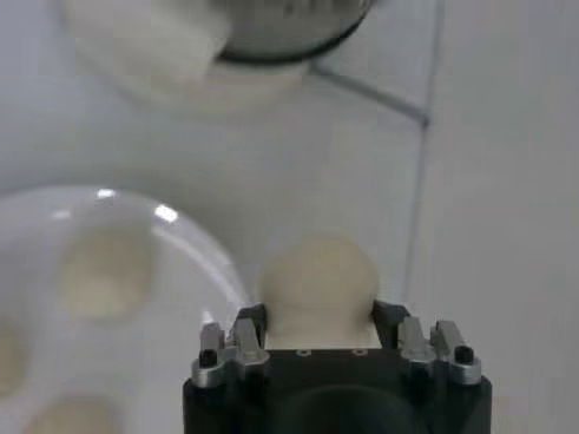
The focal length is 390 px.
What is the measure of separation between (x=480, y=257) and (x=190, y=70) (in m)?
0.51

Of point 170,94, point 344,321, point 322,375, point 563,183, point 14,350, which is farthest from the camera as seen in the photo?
point 563,183

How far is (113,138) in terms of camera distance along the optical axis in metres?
0.40

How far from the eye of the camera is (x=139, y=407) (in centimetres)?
37.4

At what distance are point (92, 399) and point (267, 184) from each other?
0.28 m

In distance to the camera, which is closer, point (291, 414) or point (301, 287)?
point (291, 414)

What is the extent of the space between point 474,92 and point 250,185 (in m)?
0.40

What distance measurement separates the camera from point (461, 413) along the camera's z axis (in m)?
0.13

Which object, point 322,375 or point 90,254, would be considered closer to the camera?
point 322,375

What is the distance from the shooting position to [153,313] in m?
0.39

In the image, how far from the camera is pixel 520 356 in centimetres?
58.7

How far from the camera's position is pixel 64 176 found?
37.5 centimetres

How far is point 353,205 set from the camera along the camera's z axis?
1.636 ft

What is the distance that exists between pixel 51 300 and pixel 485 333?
0.56 m

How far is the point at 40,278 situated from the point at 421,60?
1.811 ft

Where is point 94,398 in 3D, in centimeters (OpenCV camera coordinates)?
(-18.0, 16.8, 36.2)

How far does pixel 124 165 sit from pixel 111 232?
2.78 inches

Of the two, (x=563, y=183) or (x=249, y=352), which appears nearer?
(x=249, y=352)

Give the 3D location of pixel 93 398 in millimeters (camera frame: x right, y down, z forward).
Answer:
(-181, 168, 361)

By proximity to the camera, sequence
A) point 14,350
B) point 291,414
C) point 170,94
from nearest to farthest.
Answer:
1. point 291,414
2. point 14,350
3. point 170,94

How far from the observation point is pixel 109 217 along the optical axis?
369 mm

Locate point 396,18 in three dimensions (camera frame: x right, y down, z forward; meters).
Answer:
(0.156, -0.288, 0.560)

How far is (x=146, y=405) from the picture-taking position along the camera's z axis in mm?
377
